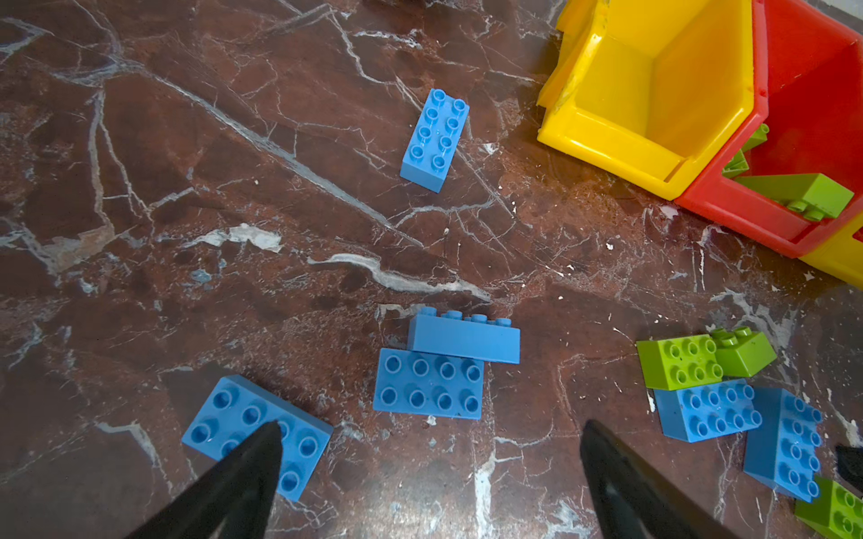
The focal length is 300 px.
1. Compute the x-y correction (gripper frame, no approach) needed to point the gripper at the adjoining yellow bin at pixel x=645, y=96. In centimetres, please. Roughly is fine.
Roughly 21 cm to the right and 10 cm up.
2. Compute the x-y correction (gripper frame, no approach) needed to point the gripper at the blue brick at pixel x=429, y=152. In centimetres, please. Roughly is fine.
Roughly 0 cm to the right and 6 cm up.
3. How far must the fingertips go to be at the blue lego at pixel x=427, y=384? In centimetres, please. Roughly is fine.
Looks like 8 cm.
4. How far ahead, along the approach direction, is the blue brick at pixel x=429, y=152 from the gripper fingers? In centimetres, please. Roughly is fine.
About 16 cm along the axis.
5. Measured only along the gripper's pointing direction, how far away from the fingertips is the adjoining yellow bin at pixel x=645, y=96? In centimetres, please. Roughly is fine.
Something like 27 cm.
